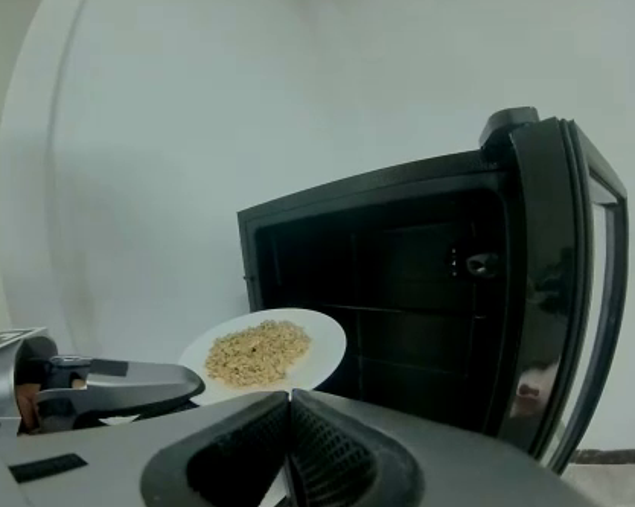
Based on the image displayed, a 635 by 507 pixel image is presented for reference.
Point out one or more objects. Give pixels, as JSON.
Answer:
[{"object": "plate", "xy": [264, 350]}, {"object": "fridge", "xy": [393, 288]}]

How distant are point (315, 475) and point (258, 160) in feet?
2.33

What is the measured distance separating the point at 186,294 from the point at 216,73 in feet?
2.07

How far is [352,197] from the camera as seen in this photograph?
260 millimetres

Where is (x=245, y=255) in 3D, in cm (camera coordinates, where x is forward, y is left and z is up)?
(37.4, 12.0, -0.2)

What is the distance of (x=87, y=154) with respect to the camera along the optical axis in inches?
12.29

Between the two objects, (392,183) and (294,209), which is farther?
(294,209)

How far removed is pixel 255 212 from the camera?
1.159 feet

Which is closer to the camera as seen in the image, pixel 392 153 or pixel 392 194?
pixel 392 194

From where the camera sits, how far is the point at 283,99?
75.0cm

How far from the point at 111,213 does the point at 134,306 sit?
198 millimetres

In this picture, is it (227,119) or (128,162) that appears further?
(227,119)

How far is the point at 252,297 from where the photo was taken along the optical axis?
0.38 meters

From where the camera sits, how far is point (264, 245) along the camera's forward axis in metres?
0.37

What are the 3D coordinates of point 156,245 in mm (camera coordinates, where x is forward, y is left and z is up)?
(424, 344, 22)

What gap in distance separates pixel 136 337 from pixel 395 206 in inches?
20.76

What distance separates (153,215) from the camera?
0.42 metres

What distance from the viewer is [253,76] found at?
2.128ft
